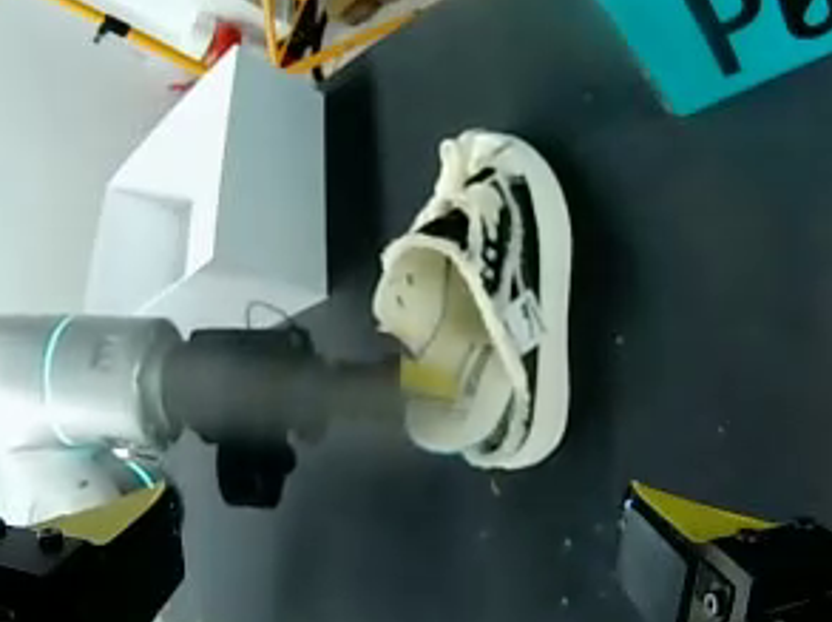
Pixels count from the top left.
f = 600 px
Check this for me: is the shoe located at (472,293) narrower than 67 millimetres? no
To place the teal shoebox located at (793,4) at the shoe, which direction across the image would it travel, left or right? left
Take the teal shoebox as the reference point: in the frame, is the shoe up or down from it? down
